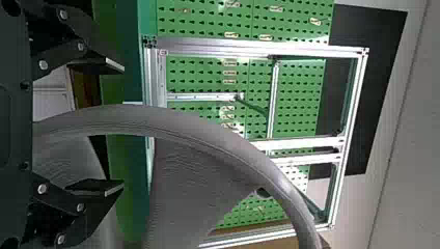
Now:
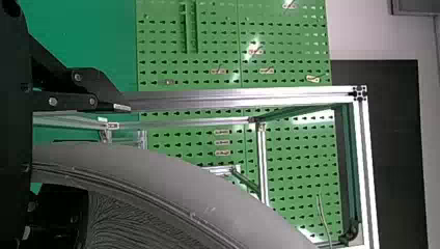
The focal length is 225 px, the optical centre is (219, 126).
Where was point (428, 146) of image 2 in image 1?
[391, 91]
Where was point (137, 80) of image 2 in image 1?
[156, 4]
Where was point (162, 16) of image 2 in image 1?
out of view
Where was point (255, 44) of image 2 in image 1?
out of view
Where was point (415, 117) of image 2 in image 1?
[389, 66]
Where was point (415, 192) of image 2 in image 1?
[371, 126]
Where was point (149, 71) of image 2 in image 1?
out of view
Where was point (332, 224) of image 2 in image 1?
hidden
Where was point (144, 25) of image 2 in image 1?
out of view
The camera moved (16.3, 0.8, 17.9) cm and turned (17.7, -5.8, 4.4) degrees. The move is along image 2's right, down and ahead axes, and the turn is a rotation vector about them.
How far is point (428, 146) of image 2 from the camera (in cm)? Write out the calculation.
In image 1: (391, 91)
Lens distortion: small
With the camera's turn undone = (391, 91) rotated by (-17.7, 5.8, -4.4) degrees = (427, 146)
Shift in x = 427 - 428 = -1 px, too small to triangulate
Depth by eye: about 133.2 cm
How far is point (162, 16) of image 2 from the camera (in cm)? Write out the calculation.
In image 1: out of view, so can't triangulate
Depth by eye: about 109.4 cm
